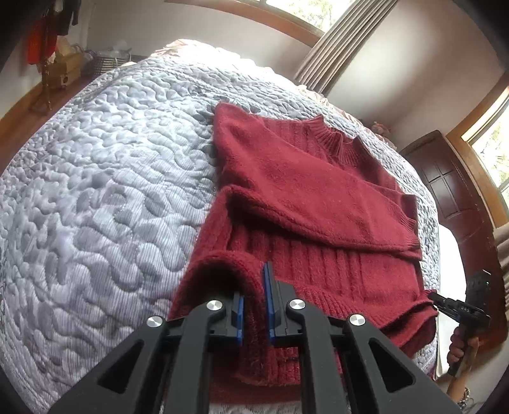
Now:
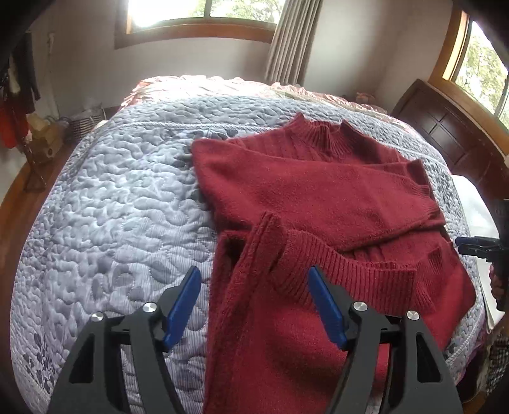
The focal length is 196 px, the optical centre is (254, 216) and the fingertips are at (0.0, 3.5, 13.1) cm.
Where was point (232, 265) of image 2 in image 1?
[227, 218]
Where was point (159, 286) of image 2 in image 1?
[149, 216]
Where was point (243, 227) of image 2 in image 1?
[248, 186]
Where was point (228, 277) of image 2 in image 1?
[220, 227]
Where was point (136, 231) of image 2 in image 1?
[143, 160]
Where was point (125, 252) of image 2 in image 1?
[126, 174]
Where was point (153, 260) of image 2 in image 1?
[151, 190]
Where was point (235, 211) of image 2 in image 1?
[244, 170]
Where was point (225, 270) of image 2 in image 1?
[219, 219]
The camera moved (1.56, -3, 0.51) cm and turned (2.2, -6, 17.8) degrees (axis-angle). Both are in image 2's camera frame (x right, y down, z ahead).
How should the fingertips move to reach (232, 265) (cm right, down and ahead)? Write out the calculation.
Same point in image 1: (227, 218)
Lens distortion: small
Corrected for the turn = (227, 218) rotated by (-2.2, 6, -17.8) degrees = (250, 230)
Disparity in y = 230 - 265 = -35 px
Pixels from centre = 230 - 216 = 14 px
Depth = (focal length * move down - pixels from centre * move ahead) / disparity = (196 * (-3) - 14 * 0.51) / (-35) = (-588 - 7.14) / (-35) = -595.14 / (-35) = 17.0 cm
Right of the camera = (x - centre x) * depth / focal length = (232 - 254) * 17.0 / 196 = -1.9 cm
Down from the camera = (y - centre y) * depth / focal length = (265 - 216) * 17.0 / 196 = 4.2 cm
Offset = (right, down, depth) - fingertips = (-1.9, 4.2, 17.0) - (0.0, 3.5, 13.1) = (-1.9, 0.7, 3.9) cm
Would closing now pinch that exact spot? no
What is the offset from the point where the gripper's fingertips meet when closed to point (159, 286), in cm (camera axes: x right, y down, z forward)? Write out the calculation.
Same point in image 1: (149, 216)
Lens distortion: too large to triangulate
Depth by eye: about 14.3 cm
Right of the camera: about -8.0 cm
Down from the camera: about 5.9 cm
Offset = (right, down, depth) - fingertips = (-8.0, 5.9, 14.3) - (0.0, 3.5, 13.1) = (-8.0, 2.4, 1.2) cm
Would closing now pinch that exact spot? no
